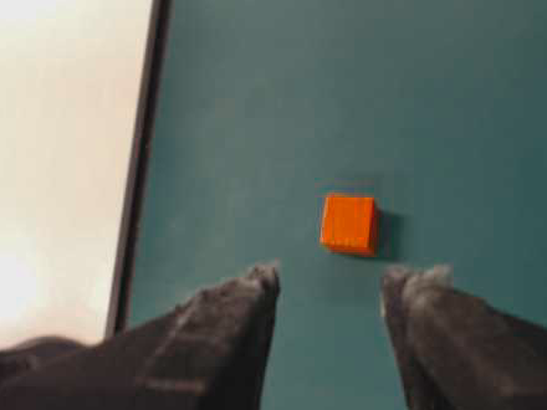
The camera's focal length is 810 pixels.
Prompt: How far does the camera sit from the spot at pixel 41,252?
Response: ~18 inches

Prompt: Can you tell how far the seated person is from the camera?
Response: I can't tell, because I don't see any seated person.

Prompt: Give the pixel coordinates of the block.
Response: 347,223

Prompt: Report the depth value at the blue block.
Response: I can't spot any blue block.

